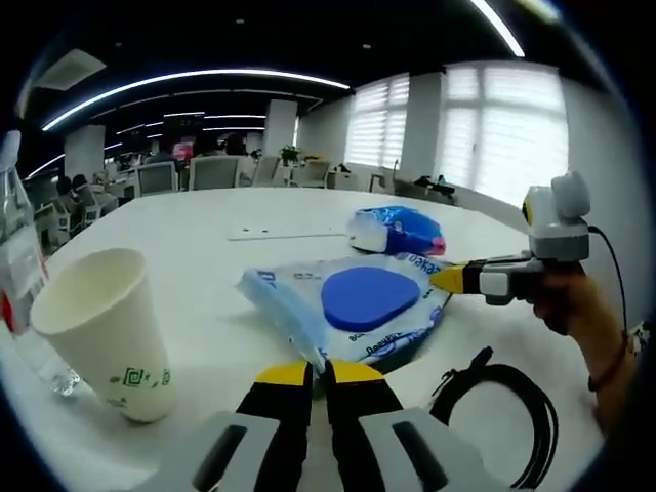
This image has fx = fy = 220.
Estimate how far from the lens the spot at pixel column 313, row 345 is.
Maybe 12 cm.
Report the point-to-point distance between the spot at pixel column 388, row 164 and the spot at pixel column 224, row 283.
359 cm or so.
Do you think the spot at pixel column 388, row 164 or the spot at pixel column 251, row 179 is closer to the camera?
That's the spot at pixel column 251, row 179.
Is it the case that the spot at pixel column 278, row 145 is closer to the camera than the spot at pixel column 190, row 136? (yes/no)
No
please estimate depth for the spot at pixel column 224, row 283
The depth is 21 cm.
What is the distance between the spot at pixel column 190, row 136 and the spot at pixel column 278, row 145, measured point to point?
354 cm or so.
Report the depth value at the spot at pixel column 417, row 287.
It's roughly 20 cm from the lens.
